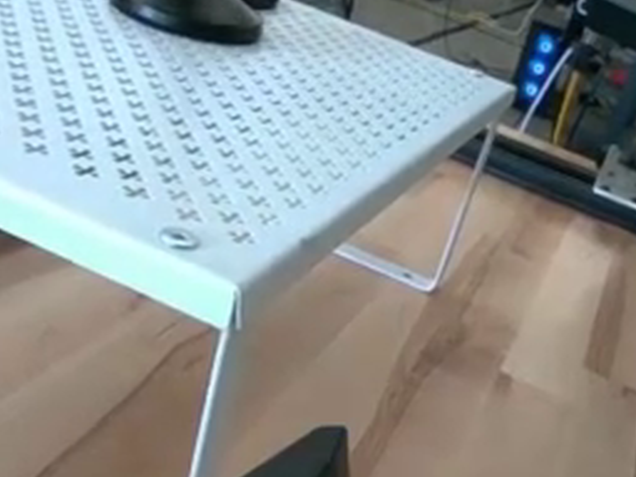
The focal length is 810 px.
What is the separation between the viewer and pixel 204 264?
0.684ft

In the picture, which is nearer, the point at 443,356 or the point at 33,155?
the point at 33,155

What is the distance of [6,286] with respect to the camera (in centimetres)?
44.1

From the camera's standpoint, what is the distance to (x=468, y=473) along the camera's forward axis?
1.226ft

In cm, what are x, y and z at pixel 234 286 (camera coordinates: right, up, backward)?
(-1.9, -1.2, -19.6)

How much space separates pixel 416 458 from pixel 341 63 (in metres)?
0.189

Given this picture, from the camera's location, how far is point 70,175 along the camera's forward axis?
0.767 feet

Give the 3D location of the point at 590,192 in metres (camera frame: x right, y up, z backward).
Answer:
(0.252, 0.043, -0.726)

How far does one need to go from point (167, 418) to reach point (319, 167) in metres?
0.167

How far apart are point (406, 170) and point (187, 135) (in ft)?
0.252

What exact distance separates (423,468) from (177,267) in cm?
21.5

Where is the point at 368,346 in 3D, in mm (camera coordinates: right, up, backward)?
(29, -60, -446)

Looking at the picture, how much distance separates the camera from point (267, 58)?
367 mm

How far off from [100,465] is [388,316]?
190mm

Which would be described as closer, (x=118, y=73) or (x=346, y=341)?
(x=118, y=73)

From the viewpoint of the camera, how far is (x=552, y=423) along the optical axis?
419mm

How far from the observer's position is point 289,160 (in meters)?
0.273

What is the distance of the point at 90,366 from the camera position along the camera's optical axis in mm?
402

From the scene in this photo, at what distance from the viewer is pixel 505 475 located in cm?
37.7

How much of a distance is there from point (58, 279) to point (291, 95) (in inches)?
7.74
